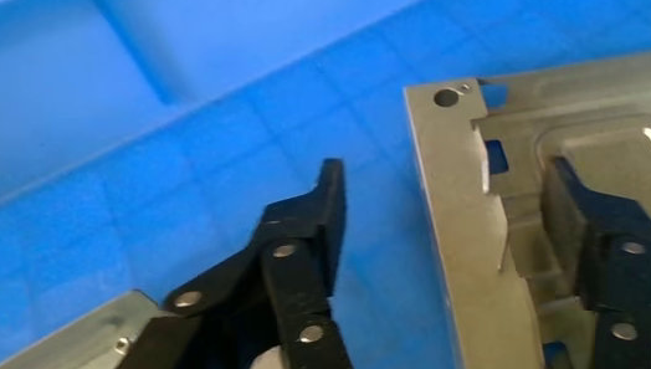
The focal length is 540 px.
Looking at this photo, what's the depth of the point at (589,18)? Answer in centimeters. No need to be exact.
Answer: 27
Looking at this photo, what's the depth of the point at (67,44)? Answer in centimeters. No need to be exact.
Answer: 24
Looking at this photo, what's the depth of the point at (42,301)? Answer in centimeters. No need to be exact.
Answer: 24
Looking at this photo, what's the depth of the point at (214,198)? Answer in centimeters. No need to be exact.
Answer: 25
